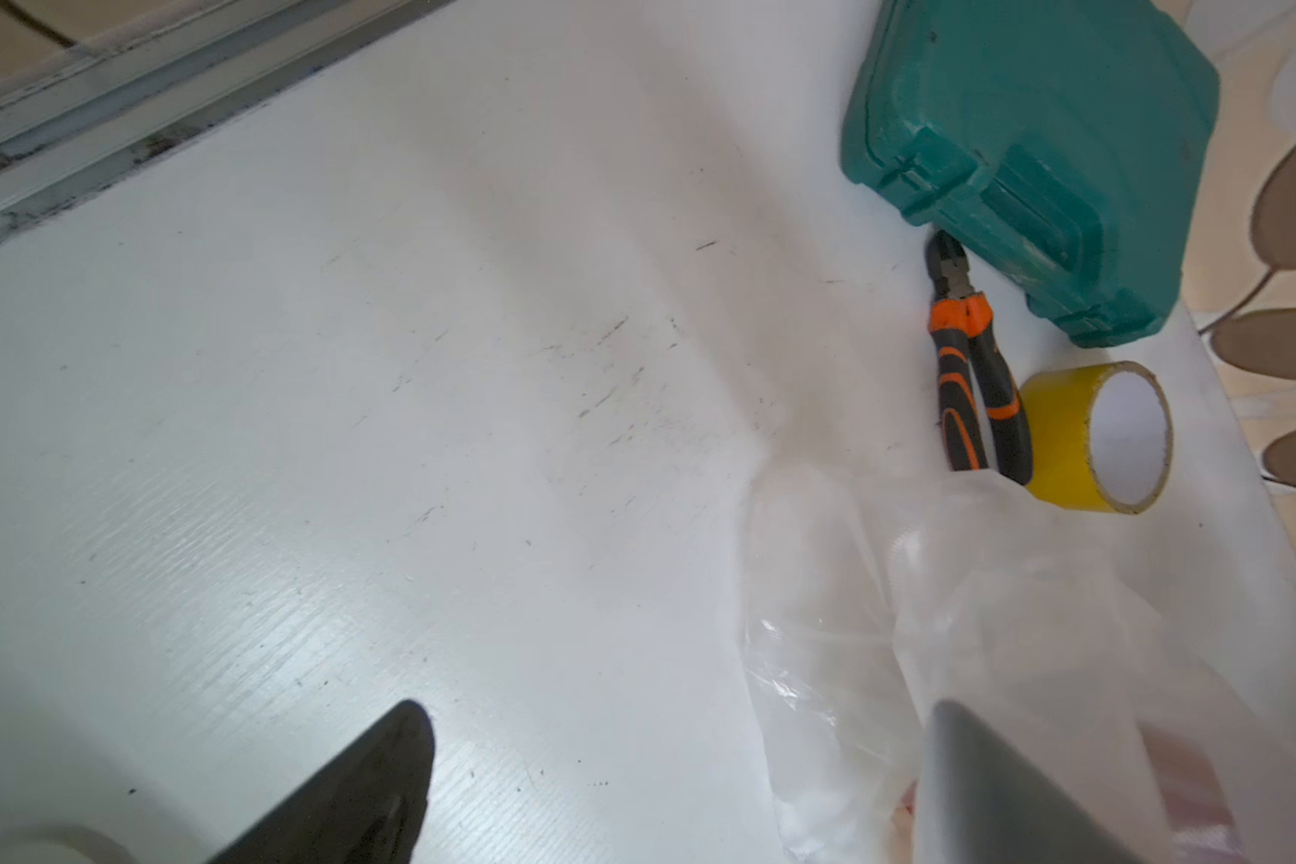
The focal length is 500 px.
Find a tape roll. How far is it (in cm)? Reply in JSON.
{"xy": [1083, 443], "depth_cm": 29.8}
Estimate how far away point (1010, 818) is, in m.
0.07
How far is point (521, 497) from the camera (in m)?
0.23
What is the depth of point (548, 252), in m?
0.24
